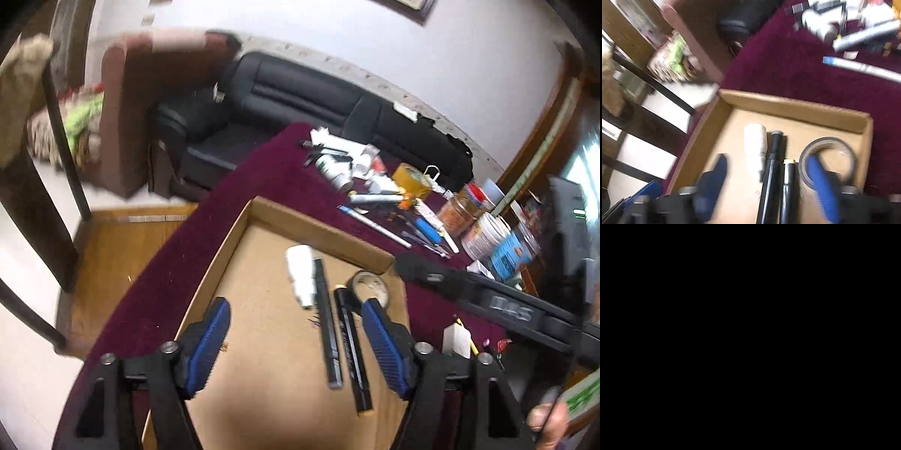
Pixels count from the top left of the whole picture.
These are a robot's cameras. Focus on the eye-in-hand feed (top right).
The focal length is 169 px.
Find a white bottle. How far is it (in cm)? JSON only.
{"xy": [755, 150], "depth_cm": 18.9}
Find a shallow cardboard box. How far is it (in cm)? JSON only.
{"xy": [792, 103], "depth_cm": 18.6}
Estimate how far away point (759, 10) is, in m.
1.047
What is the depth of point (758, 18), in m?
1.028
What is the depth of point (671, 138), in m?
0.566
